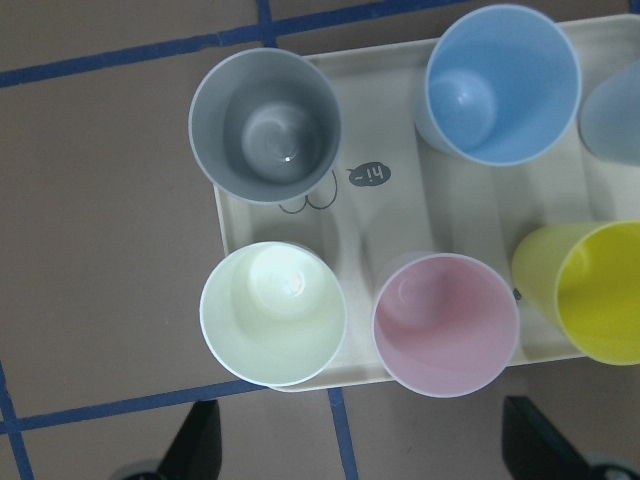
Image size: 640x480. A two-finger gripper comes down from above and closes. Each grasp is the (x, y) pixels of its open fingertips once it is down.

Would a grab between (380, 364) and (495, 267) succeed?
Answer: Yes

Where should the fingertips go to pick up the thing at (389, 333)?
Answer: [[367, 347], [483, 254]]

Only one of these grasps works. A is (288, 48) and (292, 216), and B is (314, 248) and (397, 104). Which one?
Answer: A

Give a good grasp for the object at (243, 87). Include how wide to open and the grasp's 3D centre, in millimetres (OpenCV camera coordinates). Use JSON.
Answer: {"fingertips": [[218, 194], [329, 71]], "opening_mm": 90, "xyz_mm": [-27, -58, 252]}

